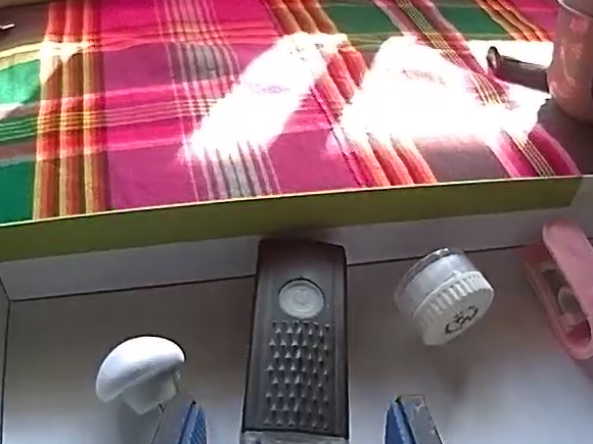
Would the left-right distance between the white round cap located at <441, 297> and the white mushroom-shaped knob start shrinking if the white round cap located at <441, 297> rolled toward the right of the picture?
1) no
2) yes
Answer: 1
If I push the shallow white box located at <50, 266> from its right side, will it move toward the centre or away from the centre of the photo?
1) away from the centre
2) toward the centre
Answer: 1
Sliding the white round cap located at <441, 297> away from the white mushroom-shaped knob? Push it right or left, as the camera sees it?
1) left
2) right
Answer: 2
